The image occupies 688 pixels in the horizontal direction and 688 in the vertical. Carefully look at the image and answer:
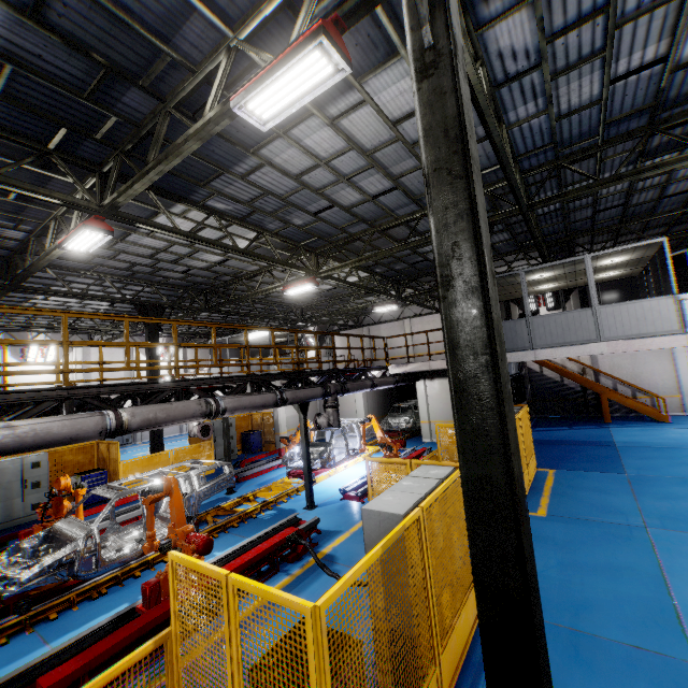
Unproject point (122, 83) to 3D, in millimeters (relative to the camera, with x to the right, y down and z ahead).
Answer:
(-3756, -4411, 5820)

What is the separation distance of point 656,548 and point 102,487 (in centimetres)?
1203

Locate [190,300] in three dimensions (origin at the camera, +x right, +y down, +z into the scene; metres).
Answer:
(-8.44, -2.40, 18.95)

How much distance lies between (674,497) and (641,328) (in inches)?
195

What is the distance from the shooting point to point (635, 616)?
505 centimetres

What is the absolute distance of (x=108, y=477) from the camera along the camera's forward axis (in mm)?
13516

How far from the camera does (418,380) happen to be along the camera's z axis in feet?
56.3

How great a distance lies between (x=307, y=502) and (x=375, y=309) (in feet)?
41.9

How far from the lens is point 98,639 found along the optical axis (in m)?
5.31

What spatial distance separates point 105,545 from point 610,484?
13778 millimetres

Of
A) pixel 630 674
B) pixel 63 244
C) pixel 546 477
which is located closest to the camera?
pixel 630 674

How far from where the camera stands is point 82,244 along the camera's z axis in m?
8.31

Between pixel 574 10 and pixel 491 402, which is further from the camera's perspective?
pixel 574 10

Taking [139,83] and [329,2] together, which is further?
[139,83]

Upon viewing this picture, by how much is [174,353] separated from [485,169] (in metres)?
9.30

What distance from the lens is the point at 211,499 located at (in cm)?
1228

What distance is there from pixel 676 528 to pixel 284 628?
27.2ft

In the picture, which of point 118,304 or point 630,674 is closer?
point 630,674

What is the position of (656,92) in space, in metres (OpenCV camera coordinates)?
(6.57, -5.28, 7.24)

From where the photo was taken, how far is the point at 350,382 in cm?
1230

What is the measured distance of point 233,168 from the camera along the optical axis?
8.38 m

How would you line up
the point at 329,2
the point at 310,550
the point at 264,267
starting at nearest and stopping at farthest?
the point at 329,2 → the point at 310,550 → the point at 264,267

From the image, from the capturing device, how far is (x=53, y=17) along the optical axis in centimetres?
473
